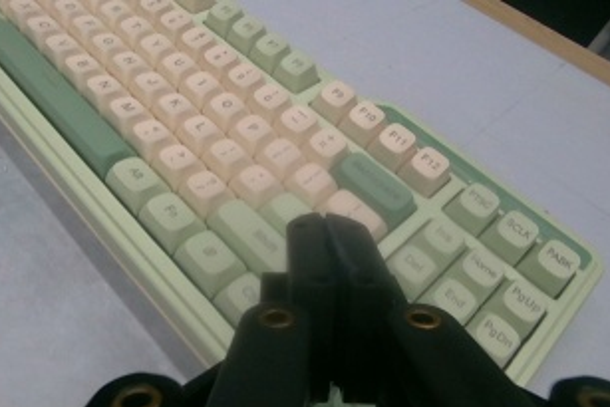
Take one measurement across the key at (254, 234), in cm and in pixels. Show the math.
Physical size ≈ 1.6 cm
Edges: (237, 252), (266, 222)
Size in the image = √((266 − 237)² + (252 − 222)²) = 42 px
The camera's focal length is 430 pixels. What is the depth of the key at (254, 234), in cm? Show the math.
Depth = focal length × physical size / size in the image = 430 × 1.6 / 42 = 16.4 cm
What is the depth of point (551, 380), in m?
0.18
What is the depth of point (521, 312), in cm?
15.8
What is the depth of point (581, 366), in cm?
19.1
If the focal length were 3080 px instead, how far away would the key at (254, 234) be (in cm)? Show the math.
Depth = focal length × physical size / size in the image = 3080 × 1.6 / 42 = 117.3 cm
